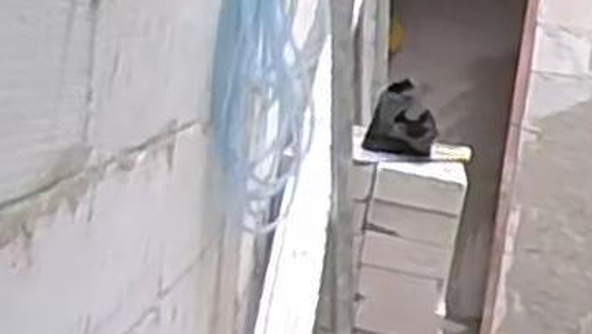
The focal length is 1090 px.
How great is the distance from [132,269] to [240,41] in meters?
0.487

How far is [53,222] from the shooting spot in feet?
2.941

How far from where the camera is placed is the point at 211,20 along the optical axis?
1.433m

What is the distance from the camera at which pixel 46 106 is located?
2.764 feet

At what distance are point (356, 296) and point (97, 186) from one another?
4.537 feet

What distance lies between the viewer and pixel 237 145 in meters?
1.711

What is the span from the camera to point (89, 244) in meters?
1.005

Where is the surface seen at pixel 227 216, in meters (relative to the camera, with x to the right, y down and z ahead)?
(-0.106, 0.079, 1.744)

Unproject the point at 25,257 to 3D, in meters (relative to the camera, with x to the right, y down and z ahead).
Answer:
(-0.198, 0.068, 0.830)

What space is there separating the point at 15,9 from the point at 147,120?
420mm

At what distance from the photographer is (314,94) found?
80.55 inches

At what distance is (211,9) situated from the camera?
1.418 meters

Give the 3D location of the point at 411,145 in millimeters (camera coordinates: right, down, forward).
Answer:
(261, -48, 2433)

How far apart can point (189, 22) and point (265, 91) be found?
439 millimetres

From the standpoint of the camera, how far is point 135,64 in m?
1.076

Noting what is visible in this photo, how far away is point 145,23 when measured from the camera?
111.0 centimetres
